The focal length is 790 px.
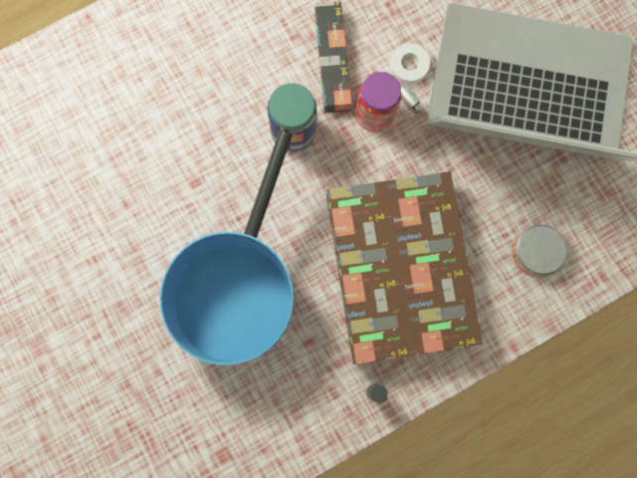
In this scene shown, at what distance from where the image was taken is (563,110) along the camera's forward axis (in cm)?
133.8

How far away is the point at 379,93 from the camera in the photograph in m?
1.223

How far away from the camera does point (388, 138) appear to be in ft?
4.393

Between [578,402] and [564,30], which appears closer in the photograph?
[564,30]

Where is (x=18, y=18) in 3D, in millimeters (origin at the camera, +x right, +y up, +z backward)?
(-857, 630, -2252)

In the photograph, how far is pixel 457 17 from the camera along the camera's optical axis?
1.362 m

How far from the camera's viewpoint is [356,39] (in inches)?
53.77

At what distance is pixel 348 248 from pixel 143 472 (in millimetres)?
482

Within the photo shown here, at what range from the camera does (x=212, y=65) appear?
1.355 m

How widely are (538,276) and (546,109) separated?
0.289 metres

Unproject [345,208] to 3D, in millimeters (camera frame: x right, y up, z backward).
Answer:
(44, 49, -1260)

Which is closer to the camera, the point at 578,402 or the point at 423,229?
the point at 423,229

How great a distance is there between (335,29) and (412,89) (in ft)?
0.544

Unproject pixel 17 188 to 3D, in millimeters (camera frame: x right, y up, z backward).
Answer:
(-503, 84, -1317)

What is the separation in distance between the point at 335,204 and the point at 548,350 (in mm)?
1111

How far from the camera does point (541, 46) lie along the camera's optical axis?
1356mm

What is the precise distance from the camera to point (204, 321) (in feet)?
4.209

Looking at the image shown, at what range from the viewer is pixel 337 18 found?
52.36 inches

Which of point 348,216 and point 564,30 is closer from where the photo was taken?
point 348,216

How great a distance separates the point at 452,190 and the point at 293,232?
0.888 feet

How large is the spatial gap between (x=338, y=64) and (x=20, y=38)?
51.50 inches

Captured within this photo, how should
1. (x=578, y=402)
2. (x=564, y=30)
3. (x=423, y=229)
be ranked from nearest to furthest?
(x=423, y=229) → (x=564, y=30) → (x=578, y=402)

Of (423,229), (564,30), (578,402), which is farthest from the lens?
(578,402)
